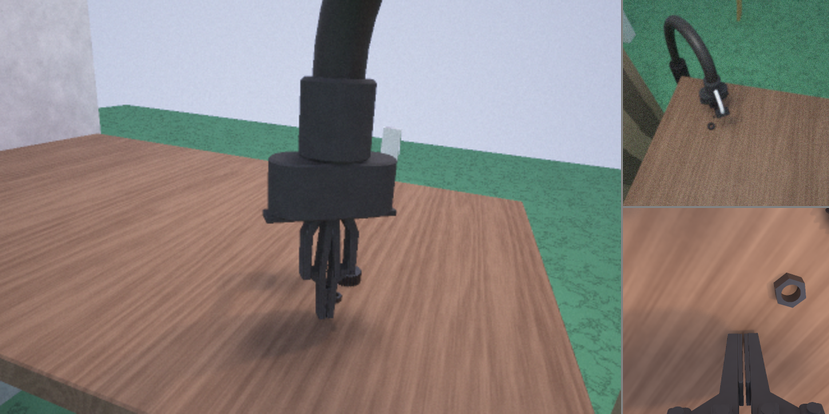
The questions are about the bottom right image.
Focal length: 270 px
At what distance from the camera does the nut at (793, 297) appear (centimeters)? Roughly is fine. 12 cm
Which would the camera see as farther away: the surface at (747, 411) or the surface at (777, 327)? the surface at (747, 411)
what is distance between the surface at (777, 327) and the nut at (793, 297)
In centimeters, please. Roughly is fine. 2 cm
